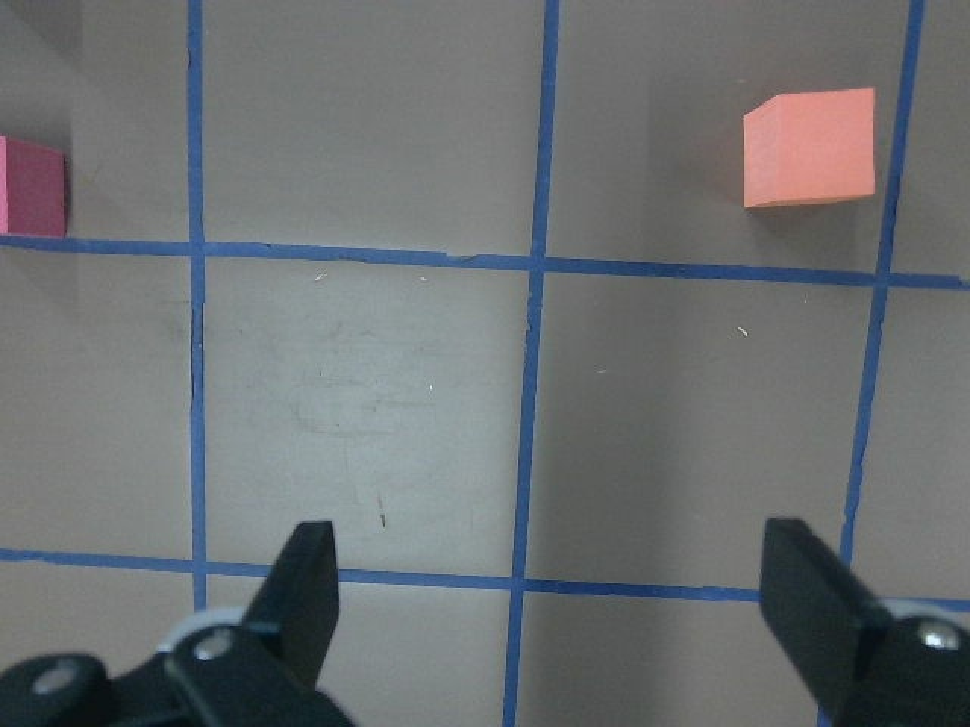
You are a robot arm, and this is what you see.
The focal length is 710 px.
Operator: width of the orange block in inches?
Robot: 3.1 inches
Operator: How far does the orange block lie from the point of view of this shot in inches?
Robot: 16.7 inches
